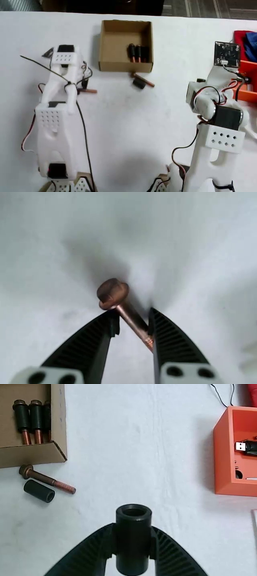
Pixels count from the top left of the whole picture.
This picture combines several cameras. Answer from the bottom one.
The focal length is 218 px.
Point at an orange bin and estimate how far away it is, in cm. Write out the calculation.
Position in the image: (221, 457)
Endpoints: (251, 407), (251, 496)
Apparent size = 496 − 407 = 89 px
True size ≈ 11.3 cm
Depth = focal length × true size / apparent size = 218 × 11.3 / 89 = 27.7 cm
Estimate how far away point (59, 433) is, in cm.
27.9
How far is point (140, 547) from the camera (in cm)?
13.2
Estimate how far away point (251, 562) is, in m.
0.275
